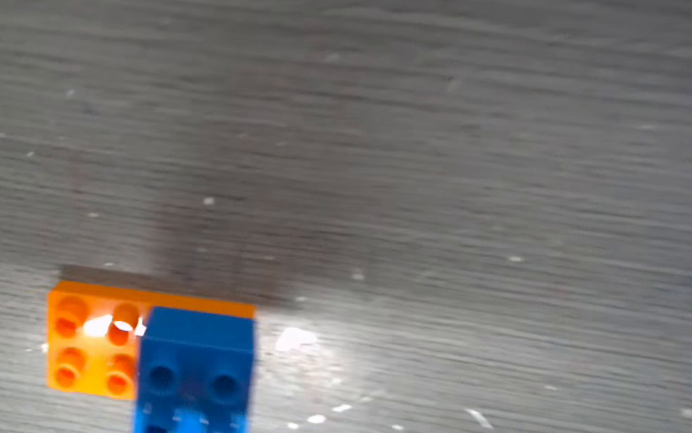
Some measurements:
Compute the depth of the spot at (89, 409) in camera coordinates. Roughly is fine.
14 cm
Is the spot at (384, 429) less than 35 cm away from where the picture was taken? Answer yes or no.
Yes
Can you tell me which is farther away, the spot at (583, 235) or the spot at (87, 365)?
The spot at (583, 235)
